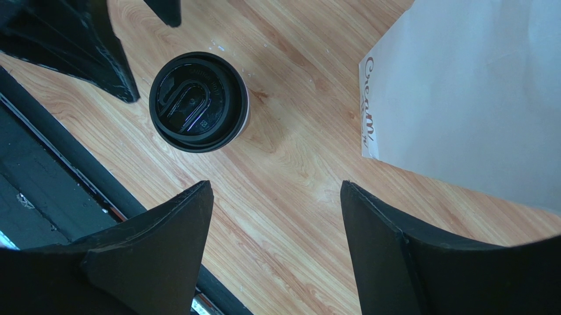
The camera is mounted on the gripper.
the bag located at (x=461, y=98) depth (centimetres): 13.4
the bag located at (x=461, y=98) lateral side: right
